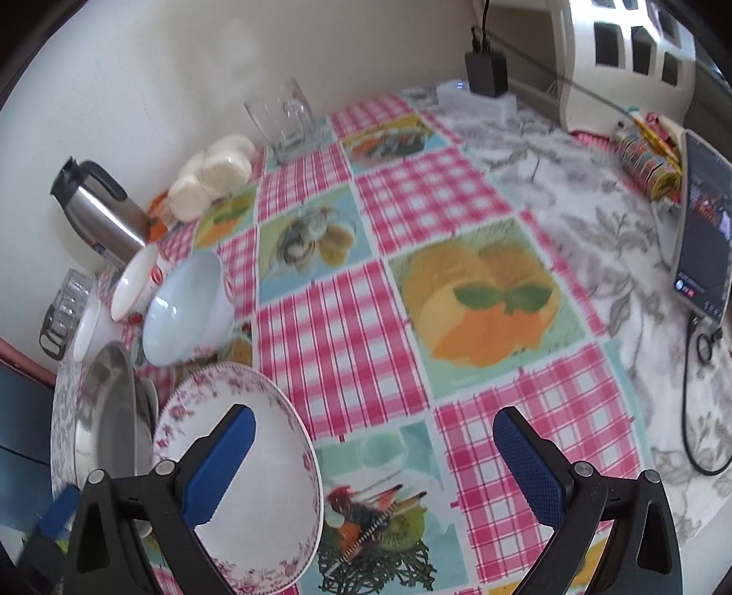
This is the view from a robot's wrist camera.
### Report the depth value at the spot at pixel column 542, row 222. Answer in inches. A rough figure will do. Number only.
8

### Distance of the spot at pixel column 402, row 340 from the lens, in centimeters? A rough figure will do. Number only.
19

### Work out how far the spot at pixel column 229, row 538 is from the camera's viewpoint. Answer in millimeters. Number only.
143

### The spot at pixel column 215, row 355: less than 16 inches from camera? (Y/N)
Y.

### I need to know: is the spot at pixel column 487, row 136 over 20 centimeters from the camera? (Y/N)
Y.

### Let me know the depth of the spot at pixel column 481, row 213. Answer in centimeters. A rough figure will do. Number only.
23

